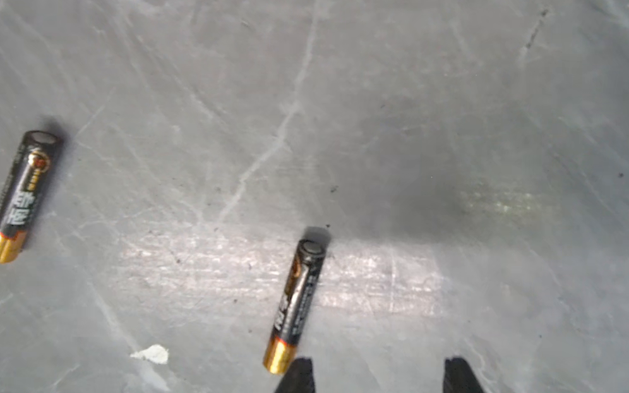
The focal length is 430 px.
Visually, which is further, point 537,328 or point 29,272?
point 29,272

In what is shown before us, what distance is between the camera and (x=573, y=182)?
0.133 metres

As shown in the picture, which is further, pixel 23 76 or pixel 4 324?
pixel 4 324

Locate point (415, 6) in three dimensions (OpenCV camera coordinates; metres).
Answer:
(0.032, -0.057, 0.127)

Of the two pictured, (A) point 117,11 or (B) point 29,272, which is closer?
(A) point 117,11

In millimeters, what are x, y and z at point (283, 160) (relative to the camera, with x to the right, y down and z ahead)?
(-10, -12, 148)

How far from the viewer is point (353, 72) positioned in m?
0.136

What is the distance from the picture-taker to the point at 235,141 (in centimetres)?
14.9

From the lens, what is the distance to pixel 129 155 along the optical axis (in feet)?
0.512

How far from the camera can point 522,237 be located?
0.463 ft

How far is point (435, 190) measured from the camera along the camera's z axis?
142 millimetres

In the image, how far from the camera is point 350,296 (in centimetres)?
15.7

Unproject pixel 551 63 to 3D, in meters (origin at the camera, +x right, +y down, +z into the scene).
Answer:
(0.077, -0.040, 0.124)

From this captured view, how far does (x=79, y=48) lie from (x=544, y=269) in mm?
172

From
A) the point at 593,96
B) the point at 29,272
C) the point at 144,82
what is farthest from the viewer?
the point at 29,272

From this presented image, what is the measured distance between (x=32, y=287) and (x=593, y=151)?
0.201 meters

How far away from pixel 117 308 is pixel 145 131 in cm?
6.2

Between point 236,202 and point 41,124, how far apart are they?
0.069m

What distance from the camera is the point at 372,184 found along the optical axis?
5.71 inches

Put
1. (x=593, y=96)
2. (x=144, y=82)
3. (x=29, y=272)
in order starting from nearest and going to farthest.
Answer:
(x=593, y=96)
(x=144, y=82)
(x=29, y=272)

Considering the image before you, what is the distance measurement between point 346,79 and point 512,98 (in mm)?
55

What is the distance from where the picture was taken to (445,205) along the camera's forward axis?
0.143m

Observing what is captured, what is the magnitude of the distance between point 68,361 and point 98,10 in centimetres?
11.9
